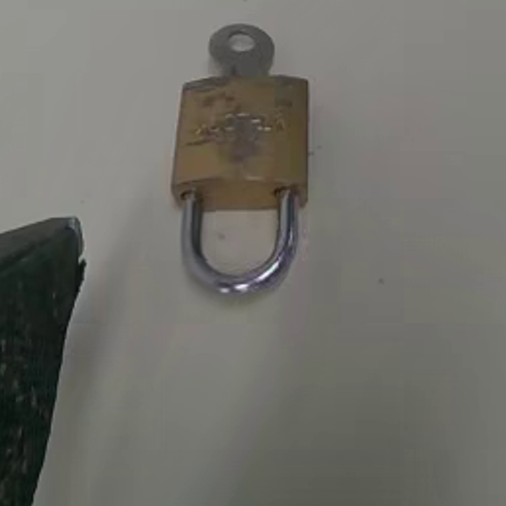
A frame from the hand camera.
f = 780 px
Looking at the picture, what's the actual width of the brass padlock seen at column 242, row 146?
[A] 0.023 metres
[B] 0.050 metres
A
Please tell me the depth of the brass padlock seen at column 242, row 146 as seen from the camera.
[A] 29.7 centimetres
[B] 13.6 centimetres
B
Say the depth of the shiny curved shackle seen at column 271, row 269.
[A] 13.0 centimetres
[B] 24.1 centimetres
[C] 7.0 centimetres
A
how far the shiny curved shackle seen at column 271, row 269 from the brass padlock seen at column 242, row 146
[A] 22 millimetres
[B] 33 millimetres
A
